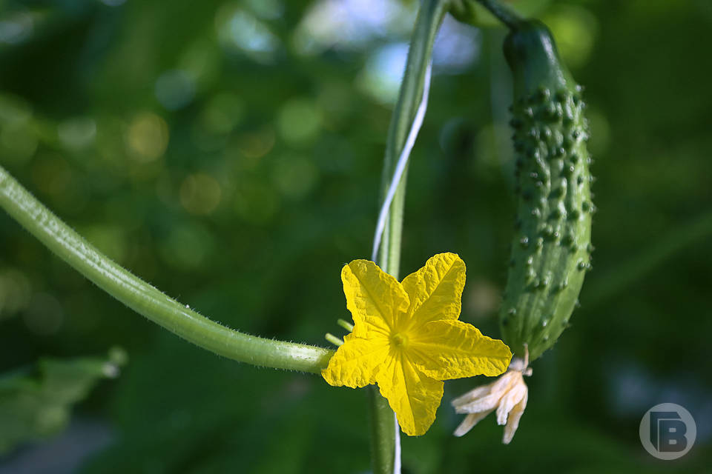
distance camera to the yellow petal seen at <456, 351> - 25 cm.
depth reading for the spot at pixel <535, 75> - 31 cm.
estimated depth of the green cucumber - 30 cm.
camera-to-spot at pixel <227, 342> distance - 26 cm.
depth at the yellow flower seen at <411, 338> - 25 cm.
d(the yellow flower seen at <411, 338>, the green cucumber seen at <544, 195>) - 7 cm.
the wilted white flower seen at <497, 400> distance from lens - 26 cm.
